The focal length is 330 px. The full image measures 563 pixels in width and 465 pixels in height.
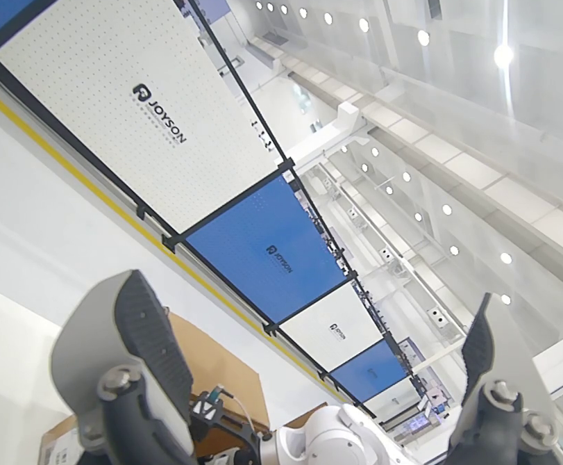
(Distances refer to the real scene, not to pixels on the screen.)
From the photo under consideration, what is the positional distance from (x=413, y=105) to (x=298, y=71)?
3711 millimetres

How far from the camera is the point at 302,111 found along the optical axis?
1035.9 cm

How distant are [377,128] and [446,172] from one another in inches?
102.30

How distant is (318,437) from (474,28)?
801.0 cm

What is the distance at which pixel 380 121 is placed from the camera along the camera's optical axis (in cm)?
951.9

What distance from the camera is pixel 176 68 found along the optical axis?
7.138 ft

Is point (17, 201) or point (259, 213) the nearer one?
point (17, 201)

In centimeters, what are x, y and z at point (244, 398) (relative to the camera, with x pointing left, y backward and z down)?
(6.7, -56.0, 29.3)

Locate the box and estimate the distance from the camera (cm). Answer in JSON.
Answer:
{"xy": [223, 370], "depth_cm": 55.4}

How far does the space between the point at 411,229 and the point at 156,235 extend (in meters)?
8.127

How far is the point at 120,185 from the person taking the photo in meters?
2.468

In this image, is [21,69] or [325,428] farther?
[21,69]

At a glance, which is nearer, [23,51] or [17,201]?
[17,201]

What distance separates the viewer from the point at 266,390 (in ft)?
8.711

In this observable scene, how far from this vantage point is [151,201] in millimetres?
2576

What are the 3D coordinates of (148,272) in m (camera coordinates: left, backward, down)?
(0.870, -2.244, 0.267)

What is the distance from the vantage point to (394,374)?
4986 millimetres

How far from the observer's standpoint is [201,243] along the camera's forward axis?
2.871 metres
